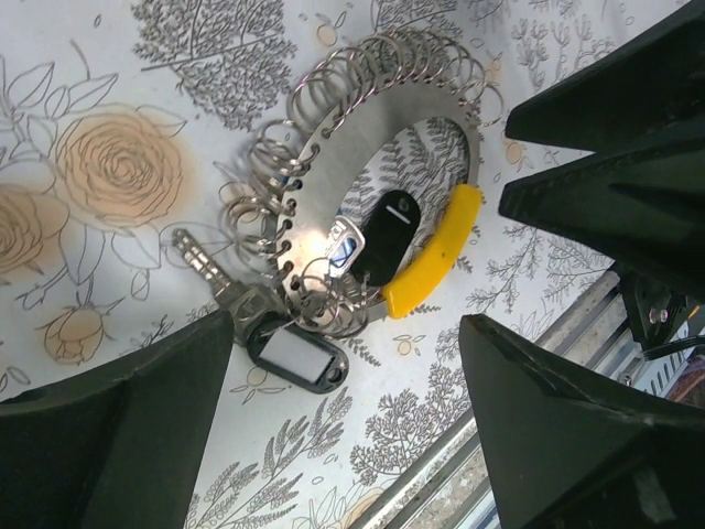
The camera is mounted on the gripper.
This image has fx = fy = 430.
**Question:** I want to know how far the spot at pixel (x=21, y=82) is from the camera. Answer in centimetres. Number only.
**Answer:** 12.9

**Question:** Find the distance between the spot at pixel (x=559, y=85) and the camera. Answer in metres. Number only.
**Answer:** 0.171

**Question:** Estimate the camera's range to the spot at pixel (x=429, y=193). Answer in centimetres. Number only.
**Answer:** 21.1

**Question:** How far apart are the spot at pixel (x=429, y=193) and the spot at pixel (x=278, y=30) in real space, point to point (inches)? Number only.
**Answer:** 3.8

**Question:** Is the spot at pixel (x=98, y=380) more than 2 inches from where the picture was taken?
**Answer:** Yep.

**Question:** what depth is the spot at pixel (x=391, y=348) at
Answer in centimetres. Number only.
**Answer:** 20.5

